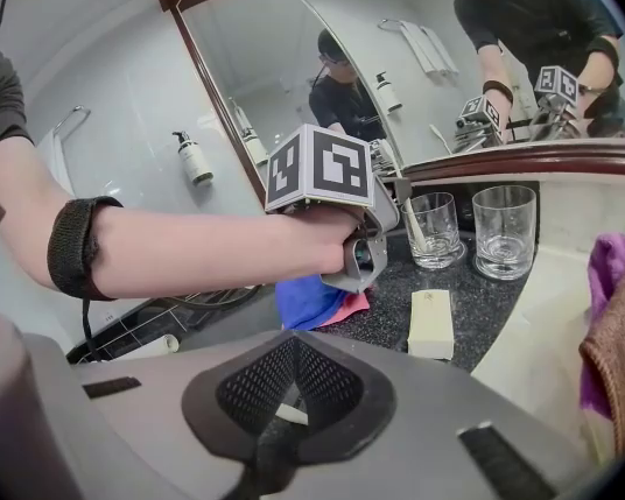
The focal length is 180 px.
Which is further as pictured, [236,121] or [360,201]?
[236,121]

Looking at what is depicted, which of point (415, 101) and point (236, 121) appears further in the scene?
point (415, 101)

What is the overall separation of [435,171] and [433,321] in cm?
24.6

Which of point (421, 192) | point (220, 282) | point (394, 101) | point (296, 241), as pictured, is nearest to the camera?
point (220, 282)

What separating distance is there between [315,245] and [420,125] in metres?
0.939

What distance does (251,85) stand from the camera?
122.7cm

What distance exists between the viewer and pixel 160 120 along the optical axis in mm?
345

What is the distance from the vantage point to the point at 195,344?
0.307m

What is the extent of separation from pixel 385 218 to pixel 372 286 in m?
0.151

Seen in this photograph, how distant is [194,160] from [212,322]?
42.1 centimetres

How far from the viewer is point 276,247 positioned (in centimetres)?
13.5

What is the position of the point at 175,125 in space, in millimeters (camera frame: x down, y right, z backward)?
(-381, -411, -367)

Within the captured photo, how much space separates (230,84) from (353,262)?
2.004m

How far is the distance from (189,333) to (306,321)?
336 millimetres

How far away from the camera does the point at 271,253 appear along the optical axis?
5.22 inches

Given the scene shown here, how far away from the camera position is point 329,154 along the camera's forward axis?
12.7 centimetres

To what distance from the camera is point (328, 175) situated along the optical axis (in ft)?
0.417

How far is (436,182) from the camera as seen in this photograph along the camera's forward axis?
26.2 cm

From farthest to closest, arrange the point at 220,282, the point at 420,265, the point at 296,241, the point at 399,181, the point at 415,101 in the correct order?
the point at 415,101 → the point at 420,265 → the point at 399,181 → the point at 296,241 → the point at 220,282

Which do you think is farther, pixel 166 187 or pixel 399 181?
pixel 166 187

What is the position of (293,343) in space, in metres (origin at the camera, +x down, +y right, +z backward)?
(0.057, -0.011, -0.099)

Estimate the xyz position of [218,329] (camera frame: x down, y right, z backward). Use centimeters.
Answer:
(17.6, -20.1, -33.4)

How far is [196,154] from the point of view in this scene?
0.369m
